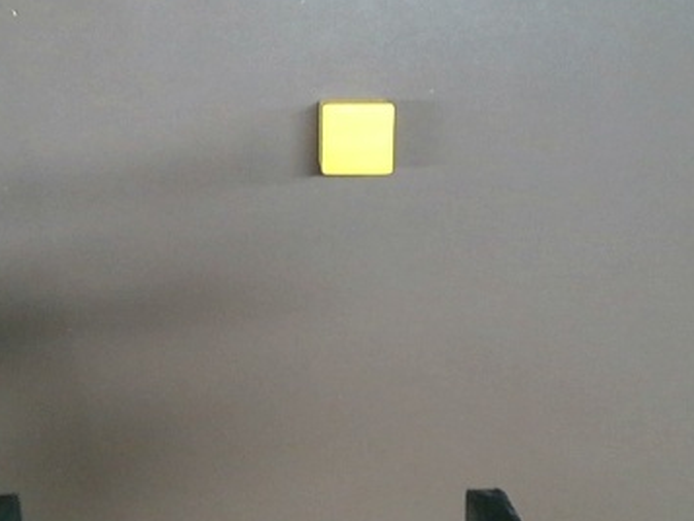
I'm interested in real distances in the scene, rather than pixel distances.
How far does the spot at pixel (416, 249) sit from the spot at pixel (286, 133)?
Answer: Around 0.137 meters.
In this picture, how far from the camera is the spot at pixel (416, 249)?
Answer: 0.599 meters or so.
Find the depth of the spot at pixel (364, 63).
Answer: Roughly 0.557 meters.
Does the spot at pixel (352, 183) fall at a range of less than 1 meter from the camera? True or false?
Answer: True.
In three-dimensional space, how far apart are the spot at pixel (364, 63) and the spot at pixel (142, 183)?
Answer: Roughly 0.191 meters in a straight line.
